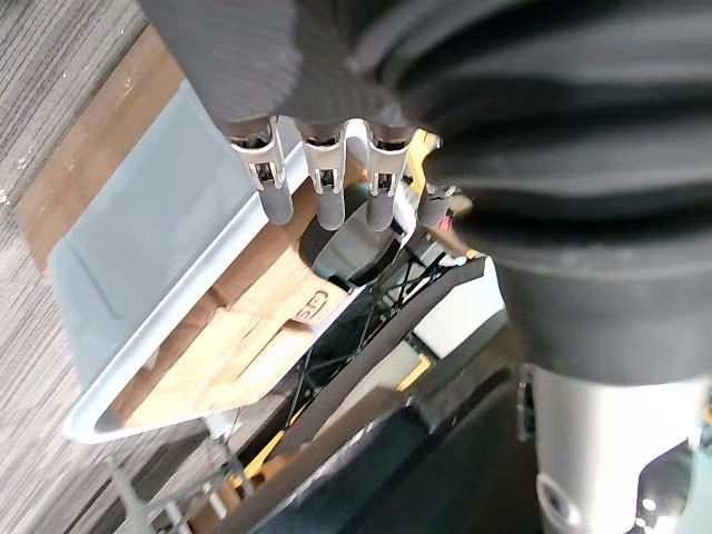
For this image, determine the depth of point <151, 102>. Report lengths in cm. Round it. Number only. 50
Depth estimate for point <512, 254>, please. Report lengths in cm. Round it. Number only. 7
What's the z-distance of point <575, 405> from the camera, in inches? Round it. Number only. 3
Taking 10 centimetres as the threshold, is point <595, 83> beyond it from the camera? No.
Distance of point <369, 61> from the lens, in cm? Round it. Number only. 7
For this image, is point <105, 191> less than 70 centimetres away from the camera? Yes.
